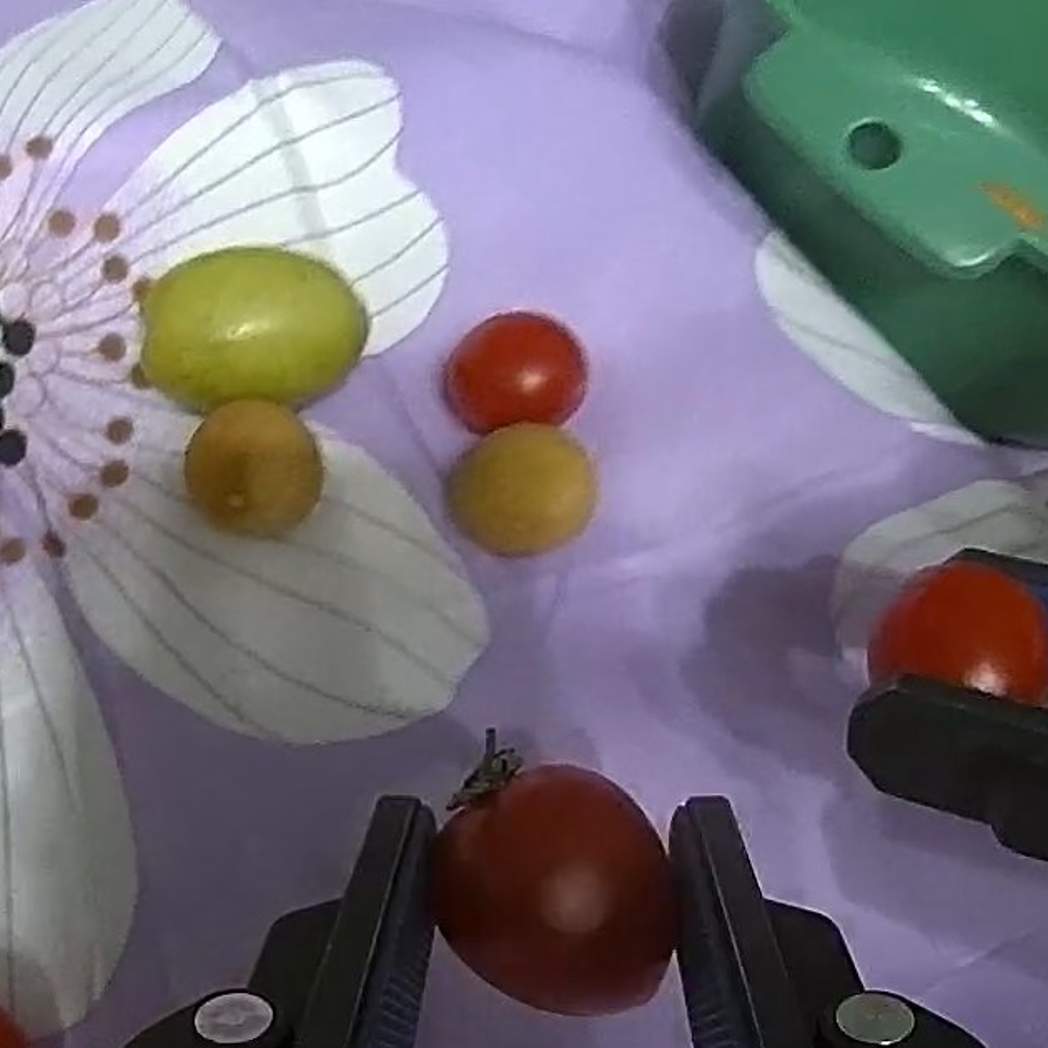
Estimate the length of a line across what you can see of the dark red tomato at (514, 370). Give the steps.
True size: about 3.0 cm
Opposite edges: (445, 381), (586, 360)
Size in pixels = sqrt((586 - 445)^2 + (381 - 360)^2) = 143 px
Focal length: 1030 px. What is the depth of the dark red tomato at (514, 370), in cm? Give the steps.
Distance from the camera = focal length * true size / size in pixels = 1030 * 3.0 / 143 = 21.6 cm
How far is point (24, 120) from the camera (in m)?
0.190
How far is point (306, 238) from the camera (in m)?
0.218
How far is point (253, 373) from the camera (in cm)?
18.7
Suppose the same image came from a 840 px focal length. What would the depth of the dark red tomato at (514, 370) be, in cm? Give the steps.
Distance from the camera = focal length * true size / size in pixels = 840 * 3.0 / 143 = 17.6 cm
